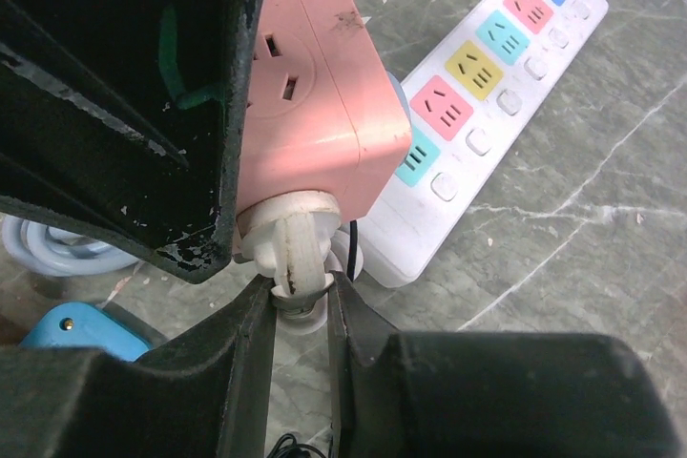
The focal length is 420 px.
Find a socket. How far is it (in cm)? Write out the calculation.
Pixel: (471, 67)
Endpoints: (456, 52), (492, 88)
Size in the image = sqrt((492 - 456)^2 + (88 - 52)^2) = 51 px
Real size ≈ 3.4 cm
Distance from the camera = focal length * real size / size in the image = 420 * 3.4 / 51 = 28.0 cm
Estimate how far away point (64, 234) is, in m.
0.203
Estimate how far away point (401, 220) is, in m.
0.226
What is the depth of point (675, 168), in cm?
34.3
